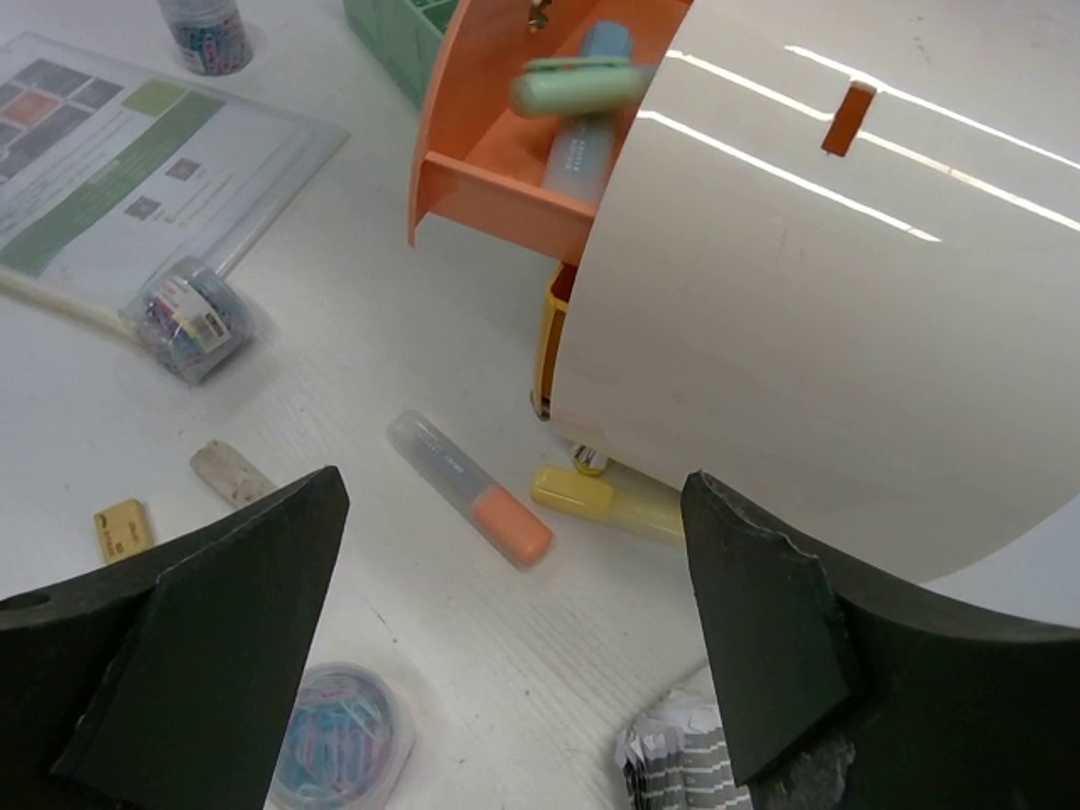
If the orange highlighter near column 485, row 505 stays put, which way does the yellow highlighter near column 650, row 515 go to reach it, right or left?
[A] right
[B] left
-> [B]
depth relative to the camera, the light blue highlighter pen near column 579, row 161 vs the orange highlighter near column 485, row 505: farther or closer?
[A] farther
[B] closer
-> [B]
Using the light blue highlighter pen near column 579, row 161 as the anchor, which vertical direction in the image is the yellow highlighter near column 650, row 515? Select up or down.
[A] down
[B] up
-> [A]
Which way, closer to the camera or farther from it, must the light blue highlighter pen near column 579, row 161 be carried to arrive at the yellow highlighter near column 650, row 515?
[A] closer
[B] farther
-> [B]
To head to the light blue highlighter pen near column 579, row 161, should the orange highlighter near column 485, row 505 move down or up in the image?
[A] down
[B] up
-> [B]
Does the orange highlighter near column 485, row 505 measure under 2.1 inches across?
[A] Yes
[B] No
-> [A]
